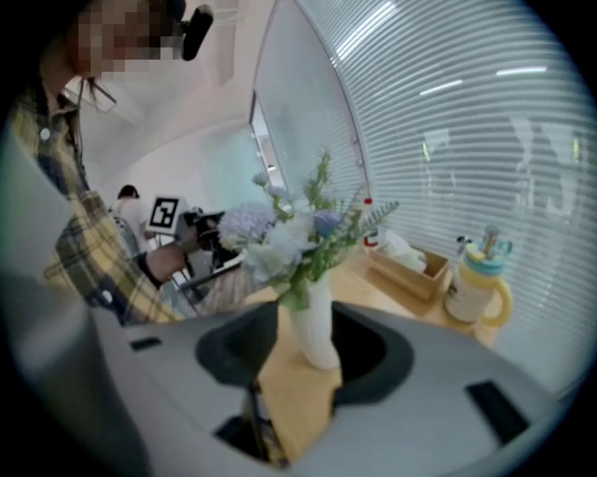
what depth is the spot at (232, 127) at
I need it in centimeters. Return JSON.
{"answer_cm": 180.4}
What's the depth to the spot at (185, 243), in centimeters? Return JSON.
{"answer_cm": 18.1}
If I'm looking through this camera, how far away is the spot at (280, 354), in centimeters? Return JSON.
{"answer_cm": 27.5}
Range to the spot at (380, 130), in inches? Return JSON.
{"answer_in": 14.9}
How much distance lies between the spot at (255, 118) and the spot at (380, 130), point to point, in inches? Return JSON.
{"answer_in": 88.1}
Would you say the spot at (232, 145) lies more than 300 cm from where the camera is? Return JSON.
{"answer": false}
